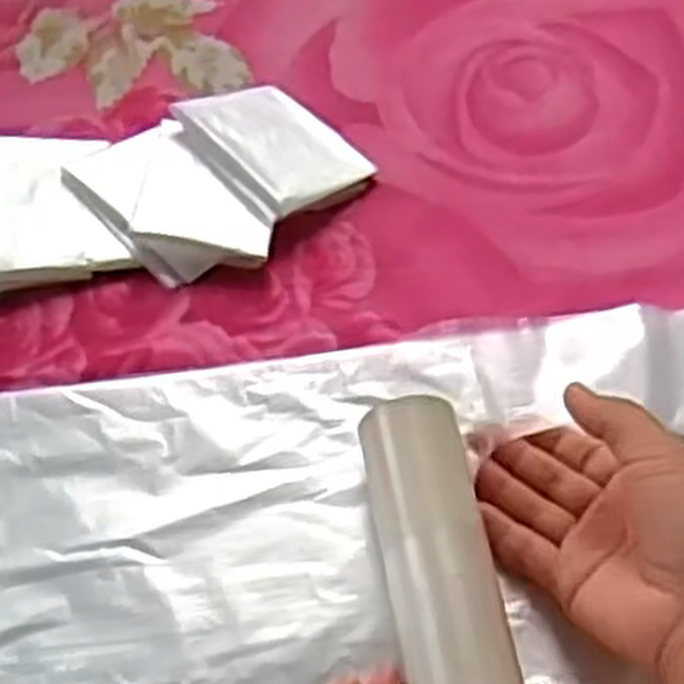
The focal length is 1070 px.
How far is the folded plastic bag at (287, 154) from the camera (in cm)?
52.8
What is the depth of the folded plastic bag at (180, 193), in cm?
50.8
